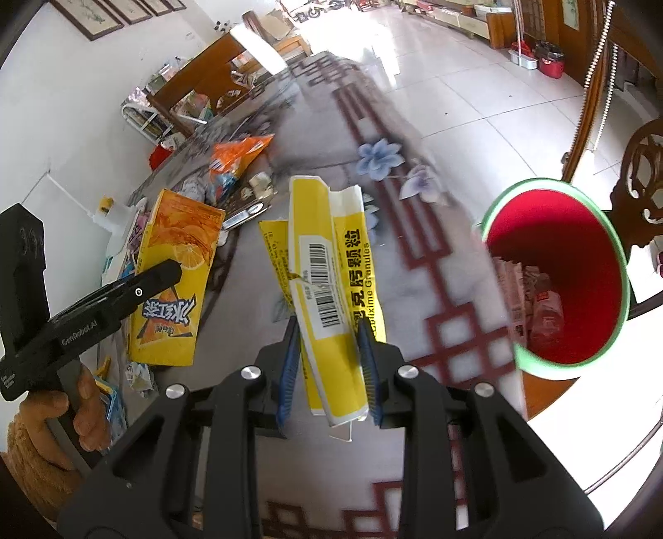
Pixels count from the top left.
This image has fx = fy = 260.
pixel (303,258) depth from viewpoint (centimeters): 11.2
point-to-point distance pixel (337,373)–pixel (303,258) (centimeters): 5.3
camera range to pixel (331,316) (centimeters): 10.6
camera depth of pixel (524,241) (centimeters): 33.1
